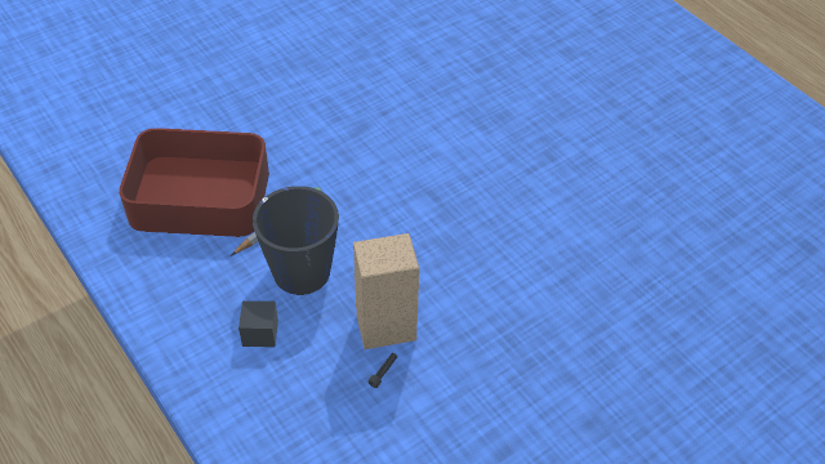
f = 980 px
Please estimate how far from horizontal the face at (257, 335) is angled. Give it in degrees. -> 90 deg
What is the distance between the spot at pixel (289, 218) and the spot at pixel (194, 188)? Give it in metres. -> 0.12m
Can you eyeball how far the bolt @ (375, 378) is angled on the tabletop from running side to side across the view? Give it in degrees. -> 58 deg
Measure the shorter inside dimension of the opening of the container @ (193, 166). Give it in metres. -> 0.09m
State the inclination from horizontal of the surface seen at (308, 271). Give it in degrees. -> 81 deg
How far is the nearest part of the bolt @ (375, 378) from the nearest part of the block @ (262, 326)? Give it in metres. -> 0.08m
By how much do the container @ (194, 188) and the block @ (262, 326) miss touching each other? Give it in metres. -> 0.09m
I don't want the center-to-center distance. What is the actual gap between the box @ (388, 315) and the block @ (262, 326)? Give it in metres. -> 0.06m
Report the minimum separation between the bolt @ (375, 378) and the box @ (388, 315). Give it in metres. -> 0.01m
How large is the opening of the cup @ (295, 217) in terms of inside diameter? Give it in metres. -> 0.06m
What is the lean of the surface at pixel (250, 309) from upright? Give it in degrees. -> 90 deg
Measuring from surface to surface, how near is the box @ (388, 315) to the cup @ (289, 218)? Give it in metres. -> 0.03m
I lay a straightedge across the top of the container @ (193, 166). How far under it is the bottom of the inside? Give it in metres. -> 0.03m
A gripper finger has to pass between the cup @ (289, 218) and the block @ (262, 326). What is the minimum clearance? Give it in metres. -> 0.02m
